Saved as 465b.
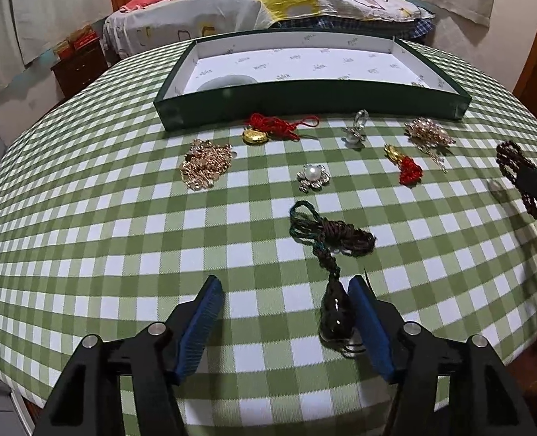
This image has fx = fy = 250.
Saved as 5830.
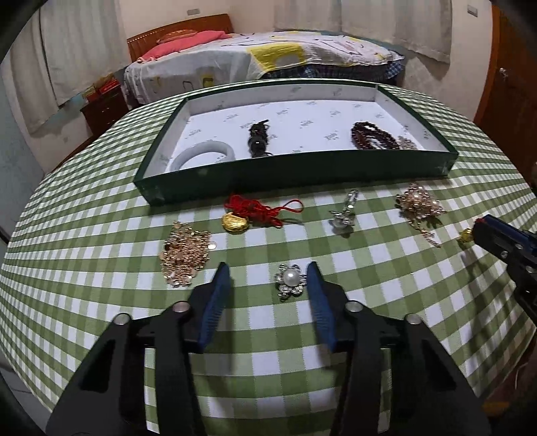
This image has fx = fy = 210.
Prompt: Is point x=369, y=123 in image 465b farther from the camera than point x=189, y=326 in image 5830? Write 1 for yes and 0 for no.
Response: 1

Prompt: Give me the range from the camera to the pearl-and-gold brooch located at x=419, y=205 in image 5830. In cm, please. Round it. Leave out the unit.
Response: 14

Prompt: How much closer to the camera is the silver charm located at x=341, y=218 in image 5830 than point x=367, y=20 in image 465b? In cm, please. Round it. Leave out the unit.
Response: 54

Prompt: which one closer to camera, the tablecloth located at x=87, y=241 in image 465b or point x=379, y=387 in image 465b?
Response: point x=379, y=387 in image 465b

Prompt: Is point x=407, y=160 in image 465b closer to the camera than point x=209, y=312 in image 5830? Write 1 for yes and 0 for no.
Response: 0

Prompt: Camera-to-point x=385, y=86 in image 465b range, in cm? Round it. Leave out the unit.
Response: 18

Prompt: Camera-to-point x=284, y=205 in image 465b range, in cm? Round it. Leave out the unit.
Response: 16

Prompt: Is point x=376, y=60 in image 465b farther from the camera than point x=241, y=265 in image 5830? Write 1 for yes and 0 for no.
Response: 1

